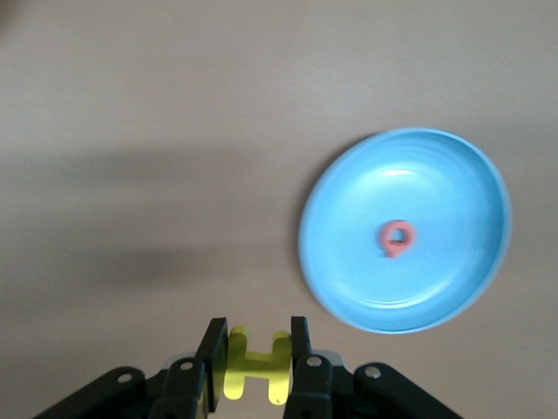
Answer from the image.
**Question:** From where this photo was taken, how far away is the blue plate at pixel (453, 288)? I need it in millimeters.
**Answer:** 338 millimeters

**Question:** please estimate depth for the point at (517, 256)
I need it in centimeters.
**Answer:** 35.3 centimeters

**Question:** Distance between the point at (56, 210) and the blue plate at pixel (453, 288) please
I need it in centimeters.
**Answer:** 38.6 centimeters

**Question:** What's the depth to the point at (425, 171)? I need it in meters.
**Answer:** 0.314 meters

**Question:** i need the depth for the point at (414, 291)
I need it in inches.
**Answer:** 13.4 inches

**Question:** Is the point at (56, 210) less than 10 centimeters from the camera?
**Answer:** nope

